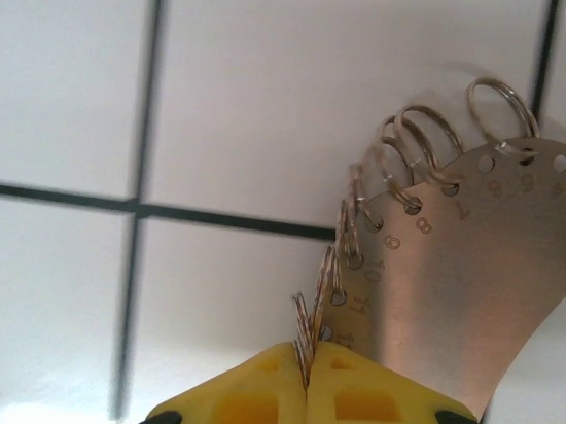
- Please give distance of pixel 436,371 from pixel 148,217.
1. 4.1 cm 2. 8.6 cm
- 2. 8.6 cm
- Could you estimate how far pixel 73,102 is from the camera?
1. 17.9 cm 2. 10.9 cm 3. 48.3 cm 4. 29.4 cm
- 2. 10.9 cm
- I want to know how far pixel 277,56 is from pixel 525,405.
1. 6.3 cm 2. 11.5 cm
- 2. 11.5 cm
- What is the distance between pixel 113,195 and pixel 73,102, measured point to point?
1. 2.6 cm 2. 1.5 cm
- 1. 2.6 cm
- How far does the camera sit from pixel 164,298?
1. 16.4 cm 2. 11.1 cm
- 2. 11.1 cm
- Looking at this photo, what's the depth of pixel 436,371?
1. 3.3 cm 2. 10.4 cm 3. 7.1 cm 4. 4.9 cm
- 2. 10.4 cm
- what depth is pixel 113,195 at
1. 20.1 cm 2. 11.0 cm
- 2. 11.0 cm
- is pixel 148,217 further away than 20 cm from cam
1. No 2. Yes
- 1. No
